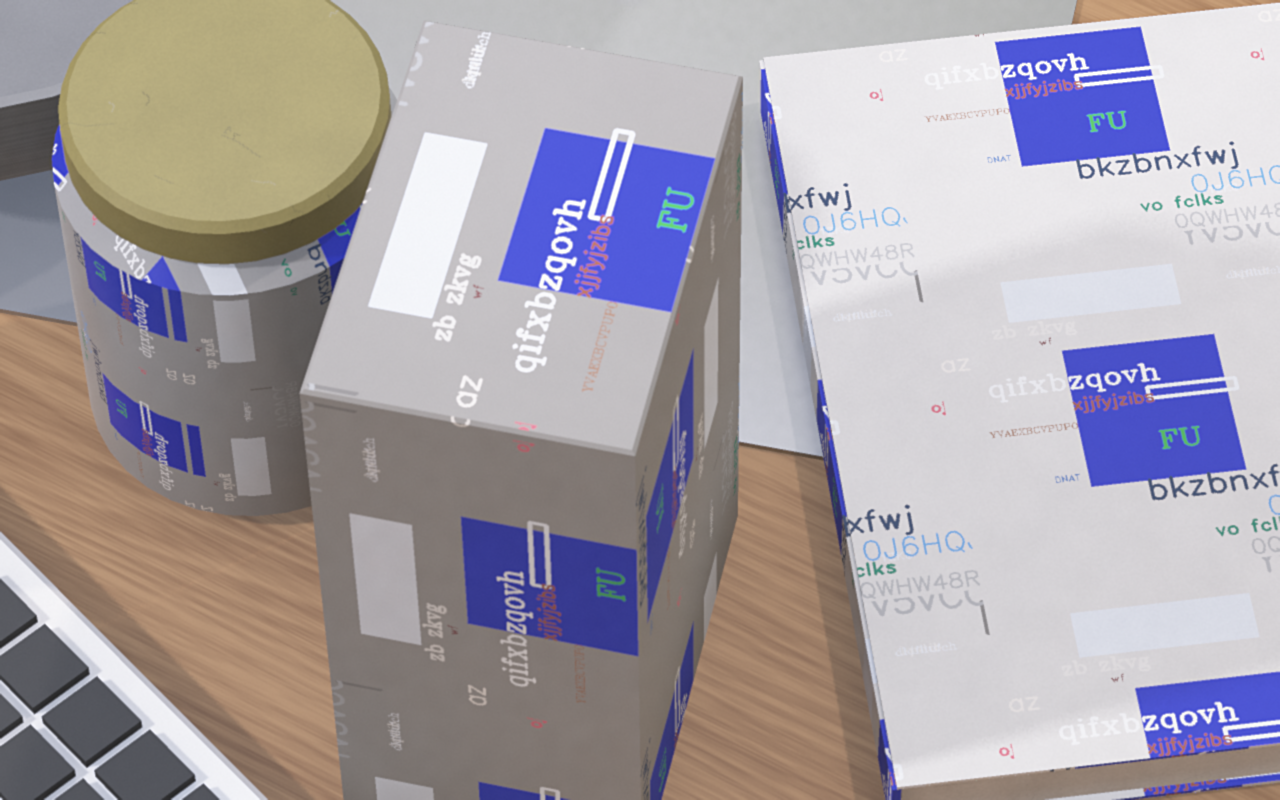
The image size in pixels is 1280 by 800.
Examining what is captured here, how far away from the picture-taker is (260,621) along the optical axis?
3.936 feet

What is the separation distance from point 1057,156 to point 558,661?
0.227 m

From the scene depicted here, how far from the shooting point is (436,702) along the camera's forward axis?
3.675 feet

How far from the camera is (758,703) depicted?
1.186 meters

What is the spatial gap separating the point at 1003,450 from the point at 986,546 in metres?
0.027

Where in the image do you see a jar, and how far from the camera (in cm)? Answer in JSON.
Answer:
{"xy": [213, 230], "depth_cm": 112.4}

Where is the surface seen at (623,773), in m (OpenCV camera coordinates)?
(-0.004, 0.081, 1.126)

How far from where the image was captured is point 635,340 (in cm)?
104.1

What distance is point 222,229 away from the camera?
1124 mm

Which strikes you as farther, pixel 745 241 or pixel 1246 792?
pixel 745 241

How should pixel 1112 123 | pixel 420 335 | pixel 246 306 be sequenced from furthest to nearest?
pixel 1112 123, pixel 246 306, pixel 420 335

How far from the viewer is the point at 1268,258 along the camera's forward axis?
4.048ft

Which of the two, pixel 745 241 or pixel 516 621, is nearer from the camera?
pixel 516 621

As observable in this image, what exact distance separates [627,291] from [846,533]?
16.0 centimetres

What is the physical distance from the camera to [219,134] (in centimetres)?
113.7

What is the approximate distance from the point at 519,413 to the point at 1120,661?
0.653 feet

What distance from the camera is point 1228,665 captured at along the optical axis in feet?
3.832

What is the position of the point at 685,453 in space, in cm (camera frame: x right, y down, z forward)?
(1.0, 1.1, 110.1)
